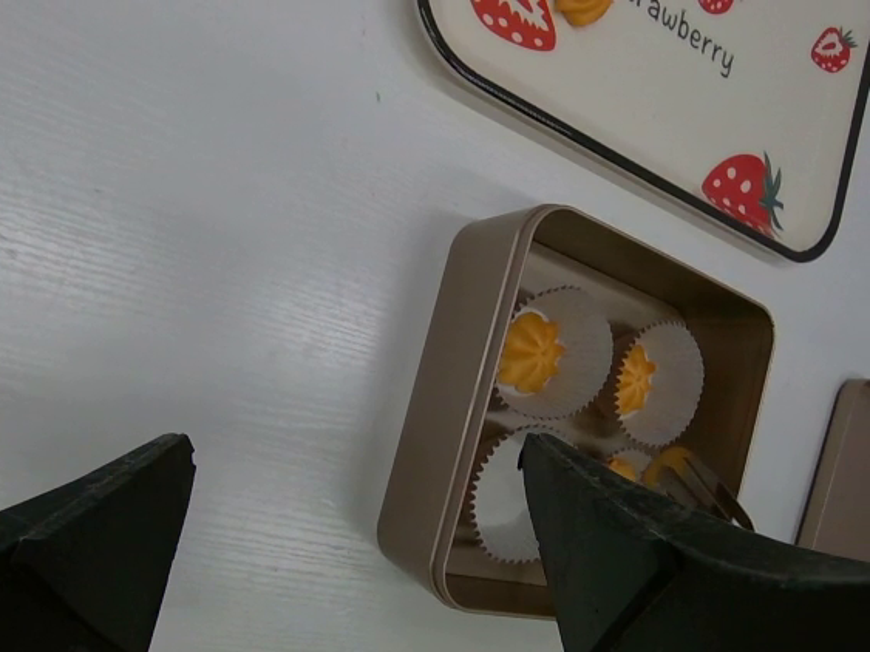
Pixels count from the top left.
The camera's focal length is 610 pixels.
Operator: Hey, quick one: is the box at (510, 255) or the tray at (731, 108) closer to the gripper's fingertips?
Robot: The box.
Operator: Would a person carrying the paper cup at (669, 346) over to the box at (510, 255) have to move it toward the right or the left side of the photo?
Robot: Left.
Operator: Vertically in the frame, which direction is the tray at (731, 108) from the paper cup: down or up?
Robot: Up.
